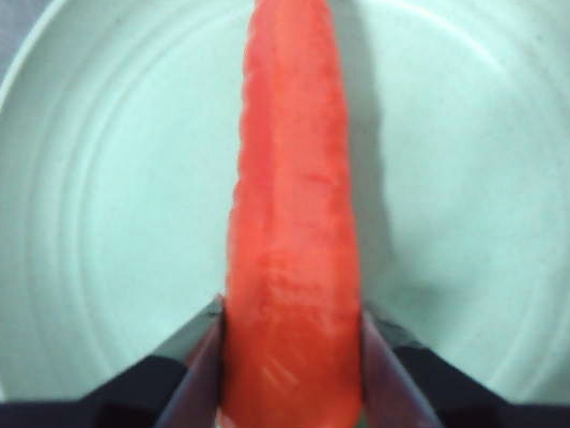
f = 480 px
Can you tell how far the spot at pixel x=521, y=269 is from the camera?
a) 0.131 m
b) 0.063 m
a) 0.131 m
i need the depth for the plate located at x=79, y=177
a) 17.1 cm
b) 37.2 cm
a) 17.1 cm
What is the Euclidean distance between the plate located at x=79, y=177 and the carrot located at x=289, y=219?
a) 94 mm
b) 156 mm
a) 94 mm
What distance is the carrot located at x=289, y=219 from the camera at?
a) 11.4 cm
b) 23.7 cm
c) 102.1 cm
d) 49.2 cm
a) 11.4 cm
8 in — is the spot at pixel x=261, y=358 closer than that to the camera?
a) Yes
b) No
a) Yes
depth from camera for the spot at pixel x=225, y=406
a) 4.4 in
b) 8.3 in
a) 4.4 in
